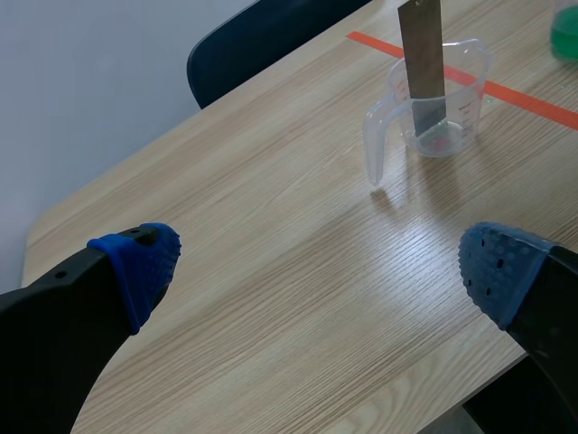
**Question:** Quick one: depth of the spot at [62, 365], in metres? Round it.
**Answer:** 0.07 metres.

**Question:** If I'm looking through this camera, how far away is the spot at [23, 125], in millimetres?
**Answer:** 616 millimetres.

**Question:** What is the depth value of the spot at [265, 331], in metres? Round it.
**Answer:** 0.33 metres.

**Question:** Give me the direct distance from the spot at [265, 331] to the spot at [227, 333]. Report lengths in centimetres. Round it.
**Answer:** 4 centimetres.

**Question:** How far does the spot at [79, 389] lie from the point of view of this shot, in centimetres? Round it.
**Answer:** 8 centimetres.

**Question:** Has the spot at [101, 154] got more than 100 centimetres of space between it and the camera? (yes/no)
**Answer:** No.

